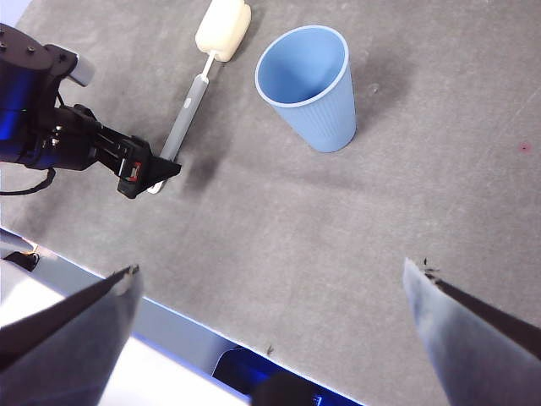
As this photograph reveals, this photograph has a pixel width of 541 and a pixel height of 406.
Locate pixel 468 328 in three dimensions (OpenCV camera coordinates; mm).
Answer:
(49, 33, 99)

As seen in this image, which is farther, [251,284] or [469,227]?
[251,284]

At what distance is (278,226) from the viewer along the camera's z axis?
15.79 inches

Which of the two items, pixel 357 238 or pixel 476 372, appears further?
pixel 357 238

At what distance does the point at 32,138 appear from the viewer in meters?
0.34

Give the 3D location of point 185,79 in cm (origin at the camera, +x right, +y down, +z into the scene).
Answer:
(-12.8, -17.1, 53.6)

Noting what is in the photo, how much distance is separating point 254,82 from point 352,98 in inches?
7.11

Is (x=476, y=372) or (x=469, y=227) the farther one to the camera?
(x=469, y=227)

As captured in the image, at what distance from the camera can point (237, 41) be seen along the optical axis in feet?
1.62

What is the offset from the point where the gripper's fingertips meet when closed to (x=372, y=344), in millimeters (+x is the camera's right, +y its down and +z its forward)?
(82, 97, 195)

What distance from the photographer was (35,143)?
0.34 metres

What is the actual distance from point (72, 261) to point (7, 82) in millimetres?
264

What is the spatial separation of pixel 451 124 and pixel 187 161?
11.97 inches

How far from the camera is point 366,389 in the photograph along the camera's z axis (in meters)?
0.32

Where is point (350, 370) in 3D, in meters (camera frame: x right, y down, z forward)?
(0.063, 0.144, 0.328)

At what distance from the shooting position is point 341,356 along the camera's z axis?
1.097ft

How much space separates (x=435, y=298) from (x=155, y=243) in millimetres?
392

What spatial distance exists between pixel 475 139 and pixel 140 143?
32.5cm

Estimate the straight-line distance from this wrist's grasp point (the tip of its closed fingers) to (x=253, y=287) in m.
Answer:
0.26

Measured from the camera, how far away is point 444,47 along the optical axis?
40.0 centimetres

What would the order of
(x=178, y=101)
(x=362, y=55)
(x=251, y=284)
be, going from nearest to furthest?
(x=251, y=284) < (x=362, y=55) < (x=178, y=101)

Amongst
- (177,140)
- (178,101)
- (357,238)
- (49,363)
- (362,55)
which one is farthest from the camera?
(178,101)

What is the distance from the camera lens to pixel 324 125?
1.134 ft

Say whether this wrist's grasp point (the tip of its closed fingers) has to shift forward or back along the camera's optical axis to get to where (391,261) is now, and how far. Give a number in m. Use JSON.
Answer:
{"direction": "forward", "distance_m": 0.212}

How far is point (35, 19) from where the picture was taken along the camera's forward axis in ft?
2.52

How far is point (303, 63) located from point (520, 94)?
20.4 centimetres

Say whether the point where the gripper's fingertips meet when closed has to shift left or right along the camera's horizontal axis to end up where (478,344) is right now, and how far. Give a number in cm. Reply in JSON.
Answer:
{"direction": "right", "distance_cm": 5.0}
